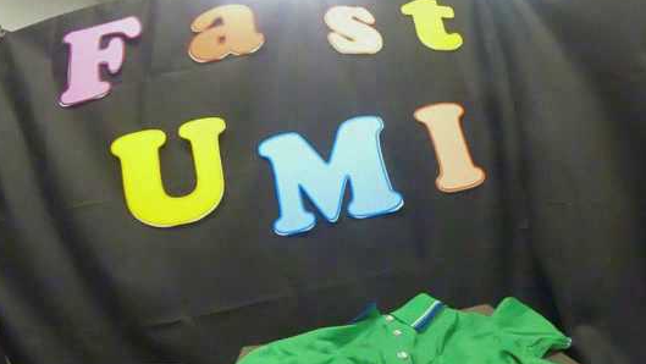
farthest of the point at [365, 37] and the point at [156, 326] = point at [365, 37]
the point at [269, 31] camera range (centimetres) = 123.6
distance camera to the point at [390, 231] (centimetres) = 110.9
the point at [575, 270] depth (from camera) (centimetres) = 92.8
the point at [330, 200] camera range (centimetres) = 112.2
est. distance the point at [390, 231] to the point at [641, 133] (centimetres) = 76.7
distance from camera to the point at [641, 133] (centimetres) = 77.2
